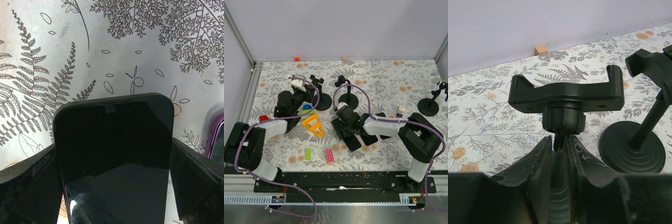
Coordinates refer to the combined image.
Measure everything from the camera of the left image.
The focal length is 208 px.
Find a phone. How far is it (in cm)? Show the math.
Position in the image: (113, 124)
Endpoints: (58, 161), (169, 161)
Size in pixels = 169 − 58 = 111 px
Real size ≈ 7.0 cm
Distance from the camera = focal length × real size ÷ size in pixels = 208 × 7.0 ÷ 111 = 13.1 cm
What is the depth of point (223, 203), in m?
0.07
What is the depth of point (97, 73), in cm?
14.1
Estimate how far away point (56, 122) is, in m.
0.12
